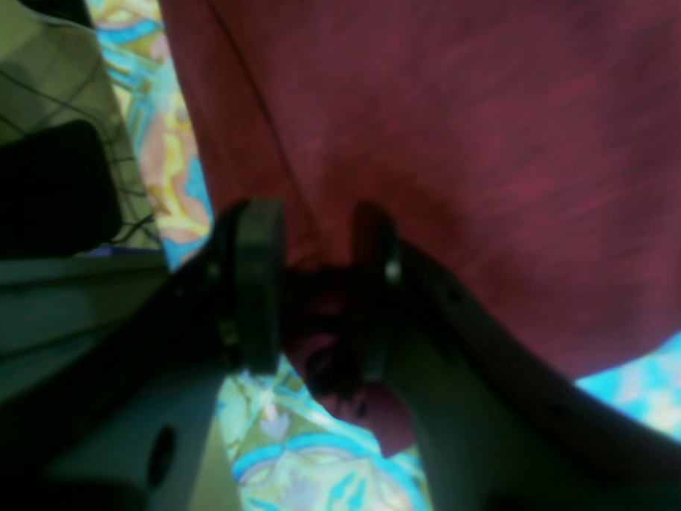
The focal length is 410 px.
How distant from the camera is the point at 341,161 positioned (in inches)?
5.72

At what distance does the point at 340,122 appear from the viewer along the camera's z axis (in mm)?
144

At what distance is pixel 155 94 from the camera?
0.497 ft

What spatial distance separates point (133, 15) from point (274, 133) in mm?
73

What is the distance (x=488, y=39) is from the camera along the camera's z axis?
0.452ft

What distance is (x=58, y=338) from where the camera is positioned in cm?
18.9

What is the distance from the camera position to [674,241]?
0.137 metres

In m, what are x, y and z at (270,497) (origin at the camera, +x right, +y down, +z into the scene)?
(-0.026, 0.091, 0.150)

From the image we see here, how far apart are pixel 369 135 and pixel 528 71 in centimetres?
5.5

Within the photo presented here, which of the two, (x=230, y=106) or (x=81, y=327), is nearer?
(x=230, y=106)

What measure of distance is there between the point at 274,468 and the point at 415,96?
143 mm

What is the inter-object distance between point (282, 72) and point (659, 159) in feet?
0.416

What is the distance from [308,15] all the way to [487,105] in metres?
0.068

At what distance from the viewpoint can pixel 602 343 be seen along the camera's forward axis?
141 mm

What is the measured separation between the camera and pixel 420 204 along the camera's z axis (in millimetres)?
145

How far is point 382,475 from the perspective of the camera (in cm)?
14.8

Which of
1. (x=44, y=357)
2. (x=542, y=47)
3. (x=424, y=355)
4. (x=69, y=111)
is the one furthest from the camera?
(x=69, y=111)

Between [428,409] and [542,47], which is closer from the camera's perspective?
[428,409]

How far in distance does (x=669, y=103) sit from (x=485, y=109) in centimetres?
5.6

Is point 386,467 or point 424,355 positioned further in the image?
point 386,467

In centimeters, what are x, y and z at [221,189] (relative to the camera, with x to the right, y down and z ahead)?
(-4.4, -2.5, 14.8)

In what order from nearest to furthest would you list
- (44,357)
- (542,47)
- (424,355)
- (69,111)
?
(424,355), (542,47), (44,357), (69,111)

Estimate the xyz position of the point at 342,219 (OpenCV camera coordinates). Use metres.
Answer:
(0.000, -0.013, 0.146)
